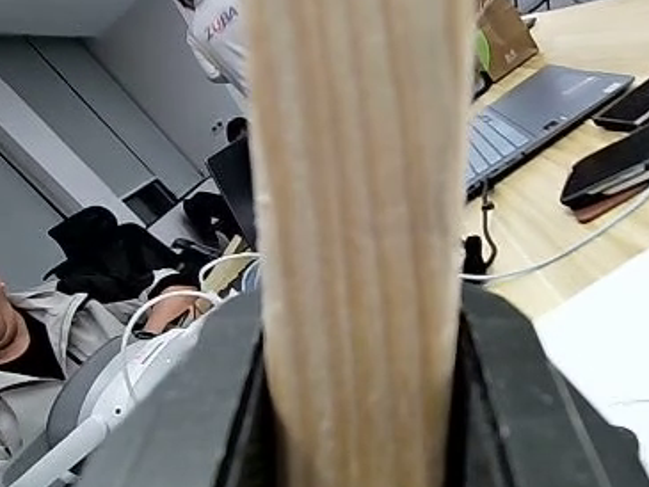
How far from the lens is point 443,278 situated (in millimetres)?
66

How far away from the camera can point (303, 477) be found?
7.1cm

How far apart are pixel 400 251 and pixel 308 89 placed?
22 millimetres

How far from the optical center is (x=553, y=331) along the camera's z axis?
1.067 feet

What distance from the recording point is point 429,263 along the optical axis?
0.213 ft

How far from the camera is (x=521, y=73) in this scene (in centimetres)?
99.4

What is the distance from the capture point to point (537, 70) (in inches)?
35.20

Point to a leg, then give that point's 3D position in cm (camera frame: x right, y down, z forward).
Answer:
(358, 68), at (0.4, -1.9, 6.0)

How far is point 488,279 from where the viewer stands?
450 mm

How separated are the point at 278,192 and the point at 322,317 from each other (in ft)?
0.053

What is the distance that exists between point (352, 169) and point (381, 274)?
1.3 cm

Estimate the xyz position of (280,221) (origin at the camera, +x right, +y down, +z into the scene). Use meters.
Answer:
(-0.005, -0.003, 0.065)

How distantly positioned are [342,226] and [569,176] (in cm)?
46.5

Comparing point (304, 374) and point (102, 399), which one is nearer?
point (304, 374)

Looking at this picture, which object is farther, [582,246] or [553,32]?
[553,32]

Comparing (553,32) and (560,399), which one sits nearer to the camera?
(560,399)

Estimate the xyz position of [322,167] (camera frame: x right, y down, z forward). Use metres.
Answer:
(0.000, -0.009, 0.063)

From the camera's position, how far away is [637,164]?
1.315 feet
